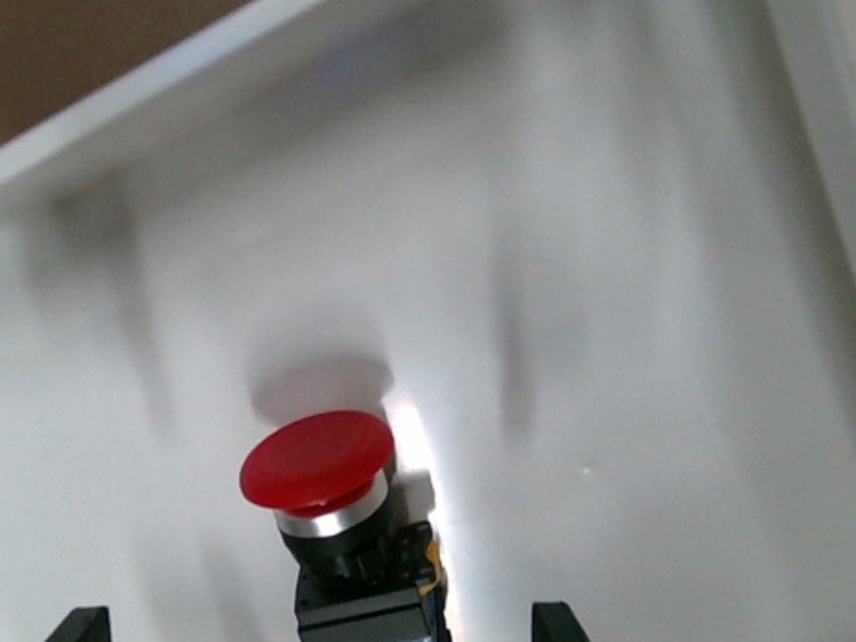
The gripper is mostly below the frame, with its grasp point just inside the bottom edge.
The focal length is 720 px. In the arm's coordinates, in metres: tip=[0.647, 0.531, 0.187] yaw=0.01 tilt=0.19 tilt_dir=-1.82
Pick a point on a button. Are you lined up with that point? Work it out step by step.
Button: pixel (337, 558)
Where the gripper would land: (326, 582)
Error right in the picture ~ 0.003 m
Error up in the picture ~ 0.009 m
Picture right, in the arm's axes = (cos(yaw), sin(yaw)) = (cos(0.01), sin(0.01)) = (1.000, 0.010)
Picture up, in the arm's axes = (-sin(yaw), cos(yaw)) = (-0.010, 1.000)
Move = error right * picture right + error up * picture up = 0.003 * (1.000, 0.010) + 0.009 * (-0.010, 1.000) = (0.003, 0.009) m
Goal = tip + move = (0.647, 0.531) + (0.003, 0.009) = (0.650, 0.540) m
Length of the move = sqrt(0.003**2 + 0.009**2) = 0.009 m
Lined up (within 0.02 m)? 0.009 < 0.02, so yes
